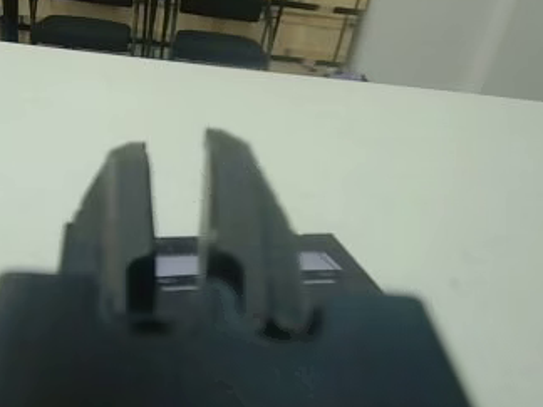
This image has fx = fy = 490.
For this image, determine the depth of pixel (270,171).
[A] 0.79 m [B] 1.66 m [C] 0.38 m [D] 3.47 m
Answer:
[C] 0.38 m
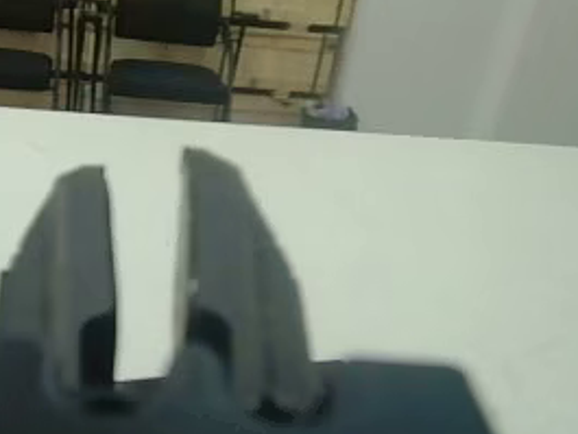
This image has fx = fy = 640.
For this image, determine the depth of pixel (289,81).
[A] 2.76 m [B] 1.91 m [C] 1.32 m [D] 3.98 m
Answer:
[A] 2.76 m
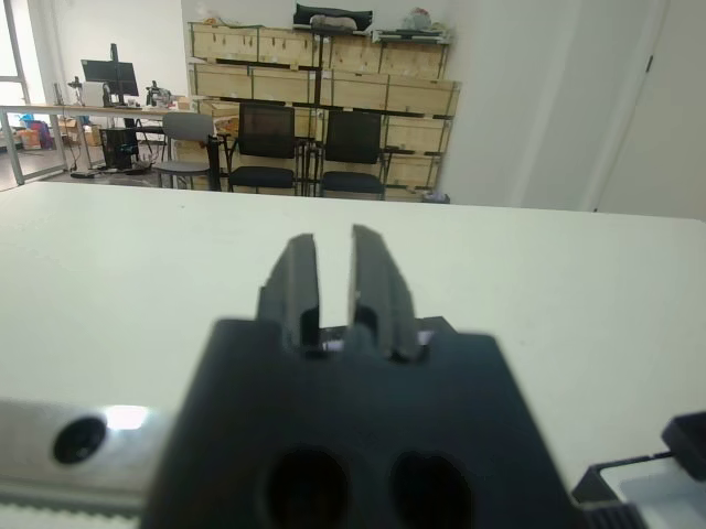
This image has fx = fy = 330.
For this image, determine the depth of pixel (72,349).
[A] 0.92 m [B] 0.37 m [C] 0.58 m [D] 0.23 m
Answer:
[D] 0.23 m
